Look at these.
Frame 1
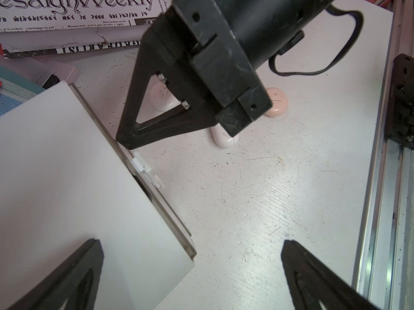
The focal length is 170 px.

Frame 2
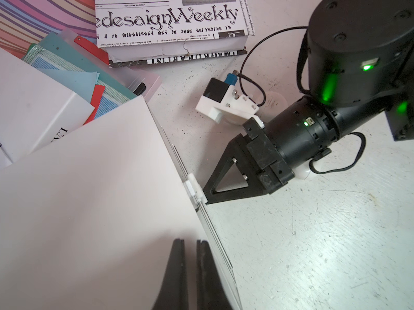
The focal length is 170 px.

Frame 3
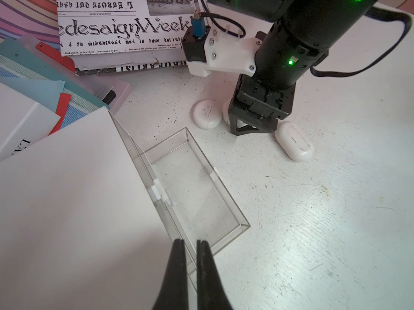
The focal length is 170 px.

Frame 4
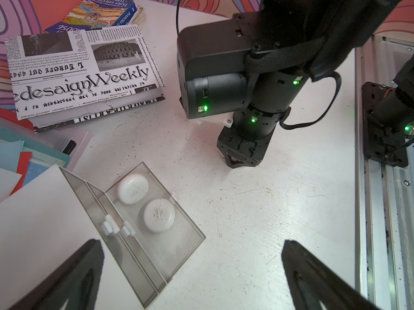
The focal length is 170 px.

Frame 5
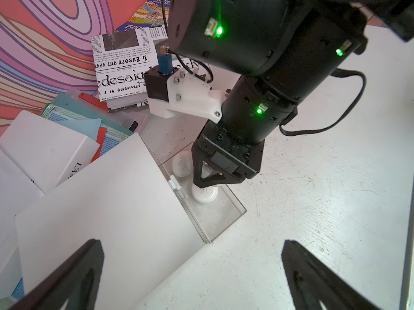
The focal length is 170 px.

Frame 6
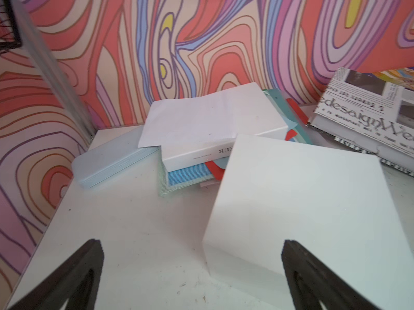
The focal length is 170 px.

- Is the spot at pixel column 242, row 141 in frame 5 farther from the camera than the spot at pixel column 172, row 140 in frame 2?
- No.
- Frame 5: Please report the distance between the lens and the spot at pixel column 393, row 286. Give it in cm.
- Around 25.7cm.
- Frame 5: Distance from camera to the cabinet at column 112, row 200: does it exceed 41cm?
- No.
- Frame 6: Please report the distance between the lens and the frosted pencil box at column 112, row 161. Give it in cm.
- Around 39.6cm.
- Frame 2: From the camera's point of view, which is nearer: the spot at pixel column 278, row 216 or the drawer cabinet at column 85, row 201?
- The drawer cabinet at column 85, row 201.
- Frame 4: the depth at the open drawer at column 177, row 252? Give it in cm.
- Around 27.2cm.
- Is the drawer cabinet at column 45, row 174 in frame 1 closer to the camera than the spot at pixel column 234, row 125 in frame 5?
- Yes.
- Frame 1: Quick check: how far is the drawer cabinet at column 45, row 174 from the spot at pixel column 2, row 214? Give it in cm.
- Around 2.8cm.
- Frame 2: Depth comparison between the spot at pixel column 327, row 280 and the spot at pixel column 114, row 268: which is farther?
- The spot at pixel column 327, row 280.
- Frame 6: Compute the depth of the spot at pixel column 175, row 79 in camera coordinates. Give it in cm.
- Around 48.0cm.
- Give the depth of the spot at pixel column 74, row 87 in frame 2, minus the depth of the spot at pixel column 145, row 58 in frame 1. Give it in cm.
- 17.9cm.
